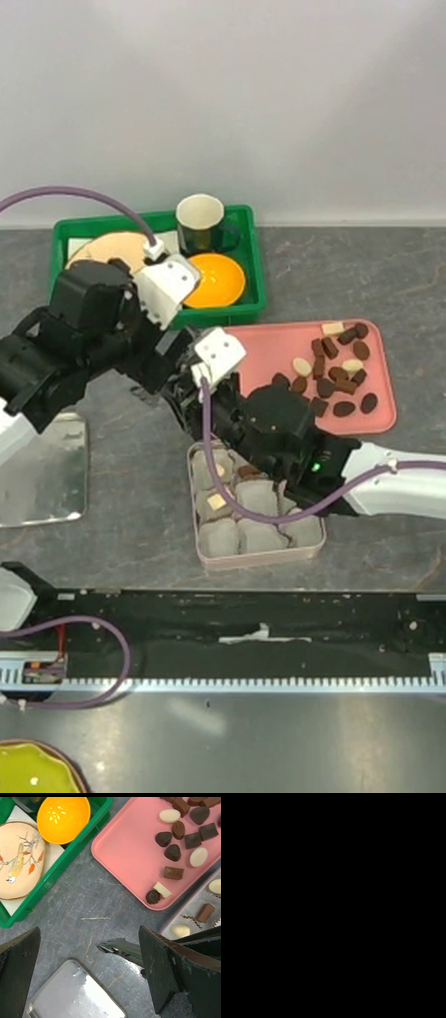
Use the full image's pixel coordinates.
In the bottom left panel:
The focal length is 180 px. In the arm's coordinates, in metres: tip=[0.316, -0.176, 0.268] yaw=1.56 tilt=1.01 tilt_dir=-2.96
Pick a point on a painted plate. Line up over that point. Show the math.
Painted plate: pixel (11, 859)
Spot straight below the gripper: (126, 928)
Error right in the image ≈ -0.281 m
Error up in the image ≈ 0.176 m
Image right, in the arm's axes = (cos(yaw), sin(yaw)) = (cos(1.56), sin(1.56)) = (0.011, 1.000)
Image up, in the arm's axes = (-sin(yaw), cos(yaw)) = (-1.000, 0.011)
Move = error right × image right + error up × image up = -0.281 × (0.011, 1.000) + 0.176 × (-1.000, 0.011) = (-0.179, -0.279) m
Target = tip + move = (0.316, -0.176) + (-0.179, -0.279) = (0.137, -0.455) m
Length of the move = √((-0.179)² + (-0.279)²) = 0.331 m
Lined up before moving (within 0.02 m)? 0.331 ≥ 0.02, so no
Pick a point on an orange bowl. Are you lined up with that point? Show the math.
Orange bowl: pixel (63, 817)
Spot straight below the gripper: (126, 928)
Error right in the image ≈ -0.130 m
Error up in the image ≈ 0.254 m
Image right, in the arm's axes = (cos(yaw), sin(yaw)) = (cos(1.56), sin(1.56)) = (0.011, 1.000)
Image up, in the arm's axes = (-sin(yaw), cos(yaw)) = (-1.000, 0.011)
Move = error right × image right + error up × image up = -0.130 × (0.011, 1.000) + 0.254 × (-1.000, 0.011) = (-0.255, -0.127) m
Target = tip + move = (0.316, -0.176) + (-0.255, -0.127) = (0.061, -0.303) m
Length of the move = √((-0.255)² + (-0.127)²) = 0.285 m
Lined up (within 0.02 m)? 0.285 ≥ 0.02, so no
